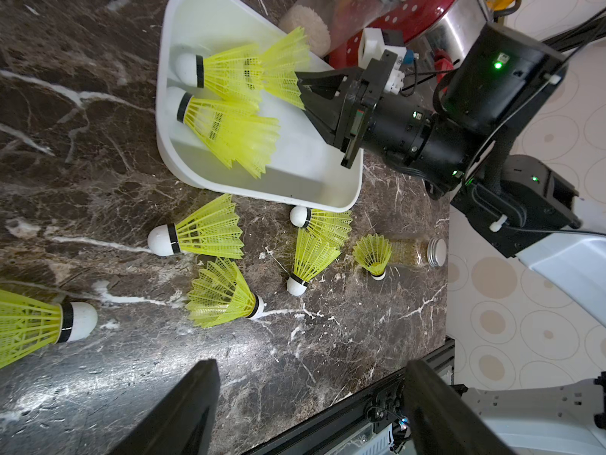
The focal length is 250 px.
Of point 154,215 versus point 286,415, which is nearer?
point 154,215

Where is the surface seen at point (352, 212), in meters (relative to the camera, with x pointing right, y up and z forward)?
(0.086, 0.025, 0.437)

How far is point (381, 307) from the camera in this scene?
494 millimetres

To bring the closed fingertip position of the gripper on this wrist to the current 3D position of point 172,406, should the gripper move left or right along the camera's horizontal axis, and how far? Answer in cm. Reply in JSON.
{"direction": "left", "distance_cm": 3.9}

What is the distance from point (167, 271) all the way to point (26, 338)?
0.326ft

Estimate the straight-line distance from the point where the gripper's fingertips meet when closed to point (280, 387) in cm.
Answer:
28.6

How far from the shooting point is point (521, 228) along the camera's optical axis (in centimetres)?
21.9

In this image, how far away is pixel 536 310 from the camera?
60.9cm

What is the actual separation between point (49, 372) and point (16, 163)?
0.148 m

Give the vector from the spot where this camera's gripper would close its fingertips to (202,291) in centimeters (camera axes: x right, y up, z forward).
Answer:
(-10.8, -1.3, 17.6)

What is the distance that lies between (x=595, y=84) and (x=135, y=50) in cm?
90.3

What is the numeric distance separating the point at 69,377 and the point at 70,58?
9.30 inches

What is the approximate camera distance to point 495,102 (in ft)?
0.631

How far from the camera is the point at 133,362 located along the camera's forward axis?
0.234 meters

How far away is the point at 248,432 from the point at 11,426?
21.2 centimetres

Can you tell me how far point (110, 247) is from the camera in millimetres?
223

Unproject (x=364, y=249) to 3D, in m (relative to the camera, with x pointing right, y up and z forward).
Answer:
(0.107, -0.036, 0.432)

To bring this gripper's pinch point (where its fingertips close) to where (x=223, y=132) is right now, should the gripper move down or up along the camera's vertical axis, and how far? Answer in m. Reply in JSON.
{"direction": "up", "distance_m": 0.135}

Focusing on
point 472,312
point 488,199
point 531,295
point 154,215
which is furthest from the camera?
point 472,312

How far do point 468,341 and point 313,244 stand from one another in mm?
673

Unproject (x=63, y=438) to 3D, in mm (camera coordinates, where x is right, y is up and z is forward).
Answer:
(-187, -155, 205)

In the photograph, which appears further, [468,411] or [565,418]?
[565,418]

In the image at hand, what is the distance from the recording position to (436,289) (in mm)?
658

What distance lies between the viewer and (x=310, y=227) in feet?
1.121

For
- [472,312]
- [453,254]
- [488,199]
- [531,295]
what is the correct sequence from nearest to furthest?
[488,199] < [531,295] < [472,312] < [453,254]

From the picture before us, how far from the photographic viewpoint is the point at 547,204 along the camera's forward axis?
20.9 cm

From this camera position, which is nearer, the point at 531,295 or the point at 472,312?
the point at 531,295
